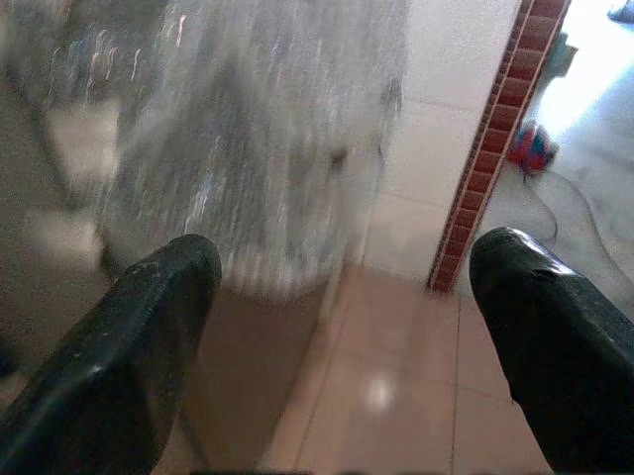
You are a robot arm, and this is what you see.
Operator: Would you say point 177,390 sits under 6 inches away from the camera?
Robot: yes
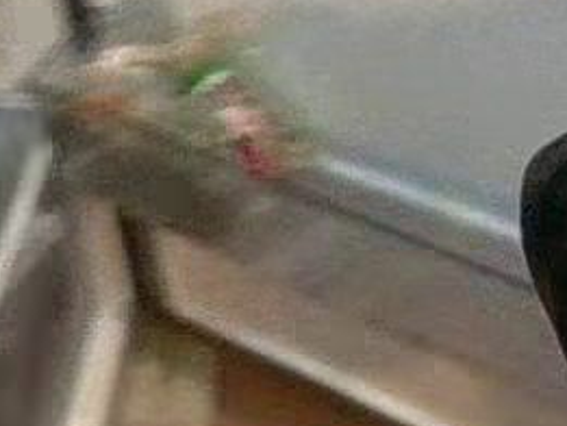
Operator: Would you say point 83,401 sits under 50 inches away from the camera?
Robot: yes
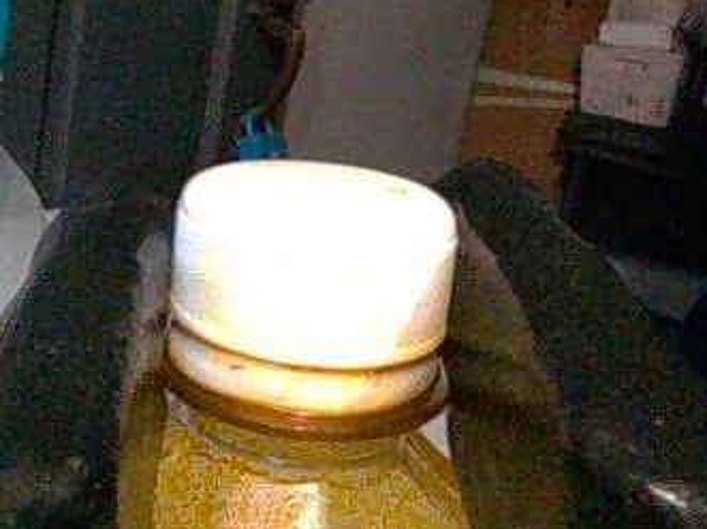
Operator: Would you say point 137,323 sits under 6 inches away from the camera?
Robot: yes
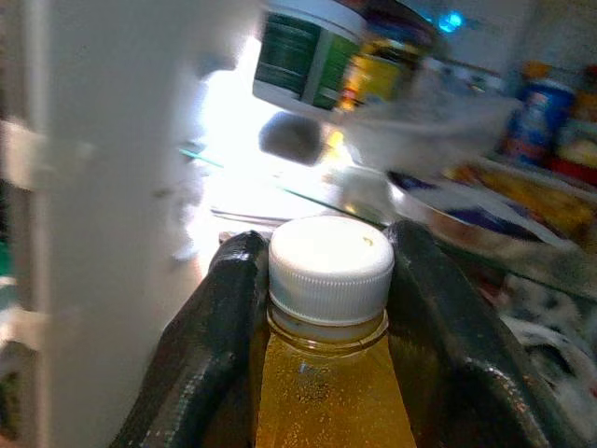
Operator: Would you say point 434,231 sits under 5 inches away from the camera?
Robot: no
